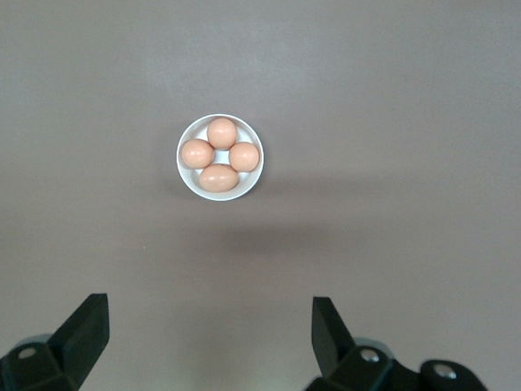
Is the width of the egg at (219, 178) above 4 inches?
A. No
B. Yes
A
